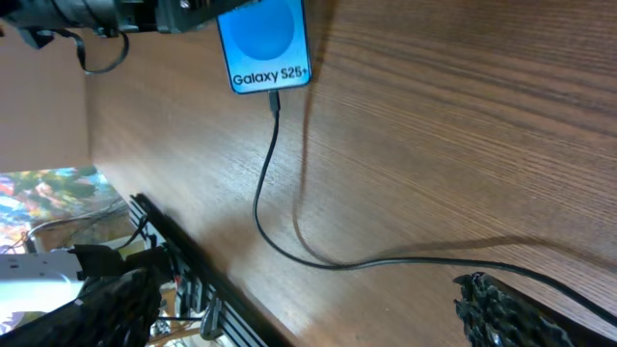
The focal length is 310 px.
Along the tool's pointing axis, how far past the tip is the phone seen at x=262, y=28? That'd be 222 mm.
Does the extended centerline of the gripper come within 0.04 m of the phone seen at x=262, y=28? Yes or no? No.
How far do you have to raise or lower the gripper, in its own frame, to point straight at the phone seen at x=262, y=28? Shift 73 mm up.
